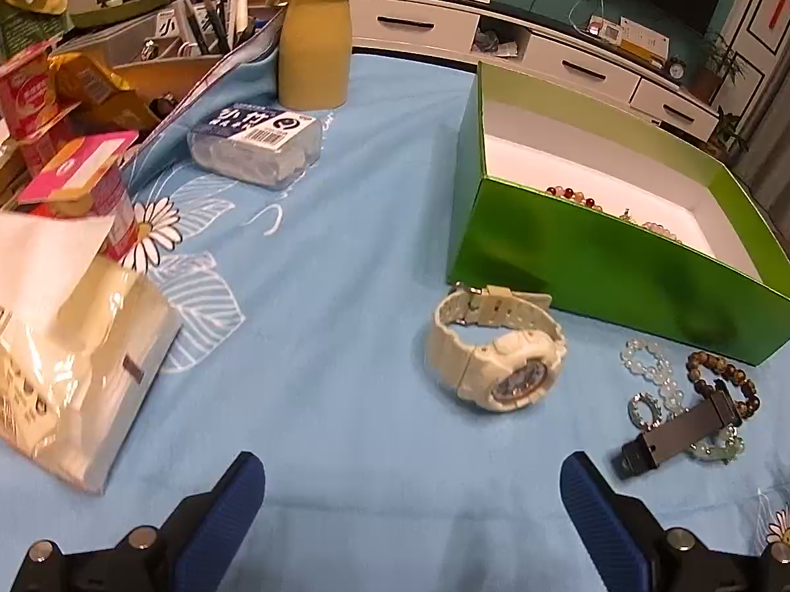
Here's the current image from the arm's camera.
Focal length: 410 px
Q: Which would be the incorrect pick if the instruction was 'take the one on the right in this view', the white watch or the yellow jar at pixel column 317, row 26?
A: the yellow jar
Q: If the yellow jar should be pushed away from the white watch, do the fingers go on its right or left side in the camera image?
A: right
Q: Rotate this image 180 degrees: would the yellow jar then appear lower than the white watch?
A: yes
